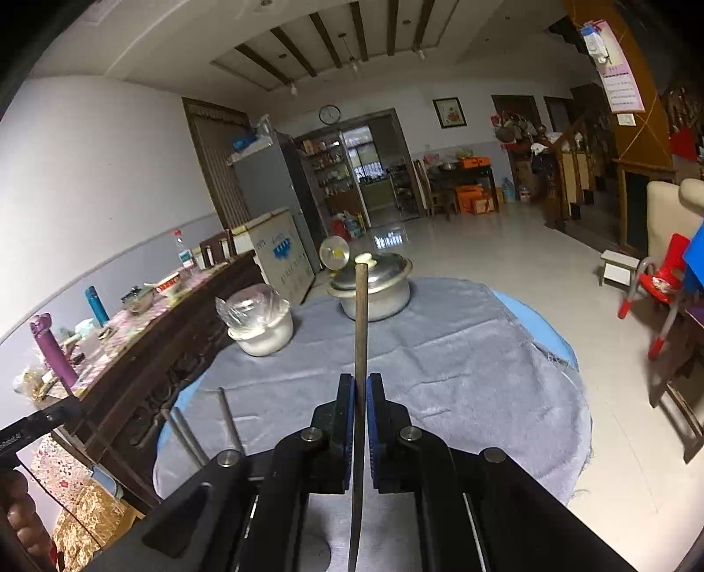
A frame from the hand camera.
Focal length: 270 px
distance camera point (322, 514)
Use m. Round it. Just the number. Answer: 0.3
Where along the depth axis is point (220, 155), counting from the camera? Use m. Round it. Just the number. Answer: 2.5
Point (156, 447) — depth? Use m. Round it. Just the number. Answer: 0.5
Which sits further from the lens, point (224, 174) or point (381, 119)? Answer: point (381, 119)
